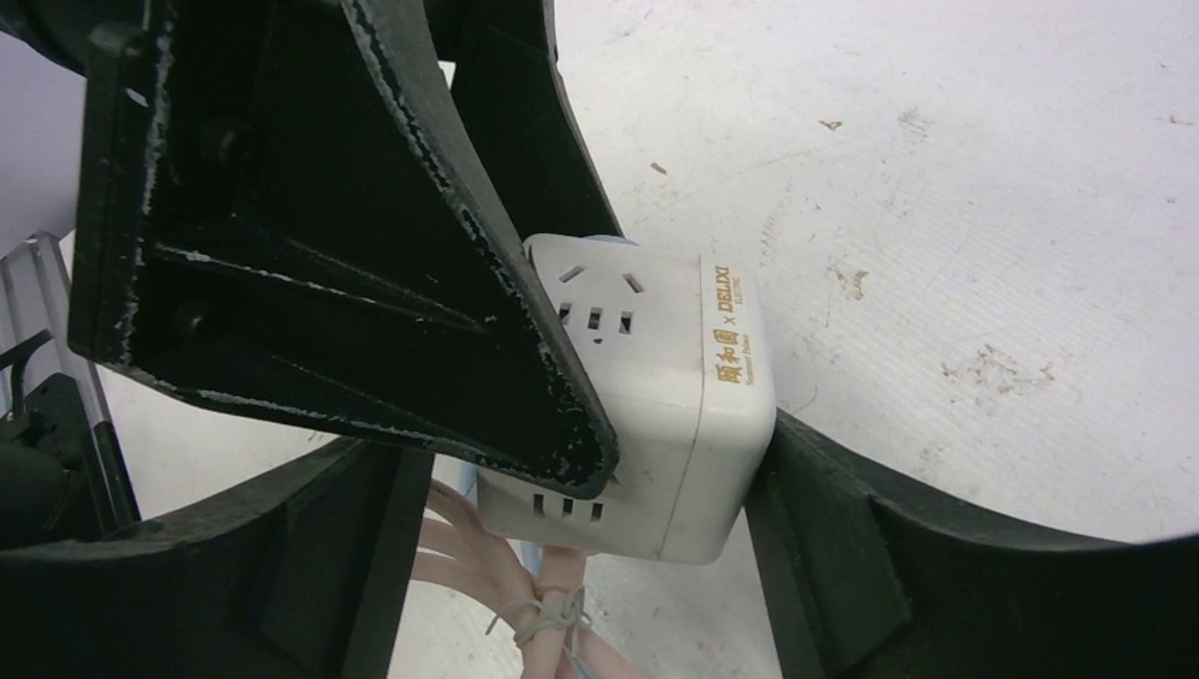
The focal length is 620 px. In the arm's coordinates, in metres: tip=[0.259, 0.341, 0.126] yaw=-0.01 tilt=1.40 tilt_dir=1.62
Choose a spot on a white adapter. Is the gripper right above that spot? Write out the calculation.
White adapter: at (659, 311)
Going straight down, the gripper lands at: (582, 413)
Offset right in the image ≈ 0.026 m
Offset up in the image ≈ 0.009 m
Image right, in the arm's axes = (cos(yaw), sin(yaw)) = (cos(-0.01), sin(-0.01)) = (1.000, -0.010)
Image up, in the arm's axes = (-sin(yaw), cos(yaw)) = (0.010, 1.000)
Move = offset right * image right + offset up * image up = 0.026 * (1.000, -0.010) + 0.009 * (0.010, 1.000) = (0.026, 0.009) m
New position = tip + move = (0.259, 0.341) + (0.026, 0.009) = (0.285, 0.350) m
Length of the move = sqrt(0.026^2 + 0.009^2) = 0.028 m
Lined up (within 0.02 m)? 0.028 >= 0.02, so no
